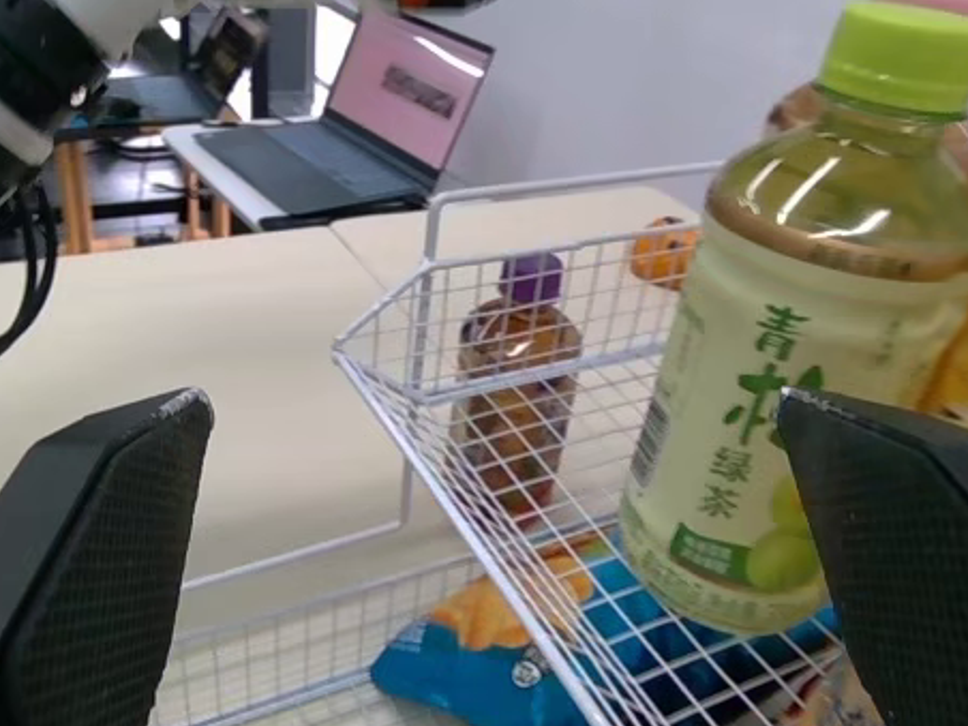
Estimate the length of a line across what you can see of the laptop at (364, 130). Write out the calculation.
True size ≈ 35.6 cm
Opposite edges: (270, 198), (482, 45)
Apparent size = √((482 − 270)² + (198 − 45)²) = 261 px
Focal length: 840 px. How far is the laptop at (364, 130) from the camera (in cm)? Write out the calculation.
Depth = focal length × true size / apparent size = 840 × 35.6 / 261 = 114.6 cm
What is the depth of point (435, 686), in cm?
32.4
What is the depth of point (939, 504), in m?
0.072
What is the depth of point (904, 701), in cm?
7.7
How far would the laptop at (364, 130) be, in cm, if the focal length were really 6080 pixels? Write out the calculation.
Depth = focal length × true size / apparent size = 6080 × 35.6 / 261 = 829.3 cm
